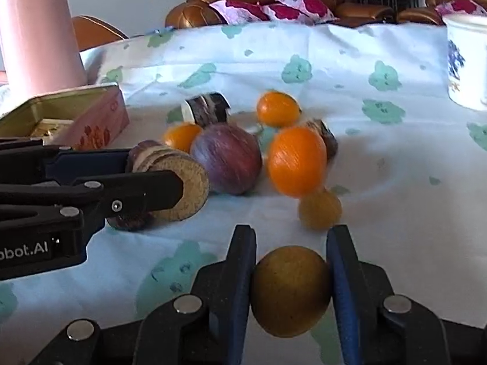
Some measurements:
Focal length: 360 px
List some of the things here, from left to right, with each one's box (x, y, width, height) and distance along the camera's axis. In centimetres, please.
orange fruit: [163, 123, 39, 31], 28.0 cm
purple round fruit: [190, 123, 72, 72], 23.0 cm
orange fruit: [256, 91, 45, 37], 33.8 cm
pink patterned pillow: [261, 2, 54, 23], 280.5 cm
orange fruit: [267, 126, 60, 72], 22.8 cm
orange fruit: [298, 189, 45, 42], 20.6 cm

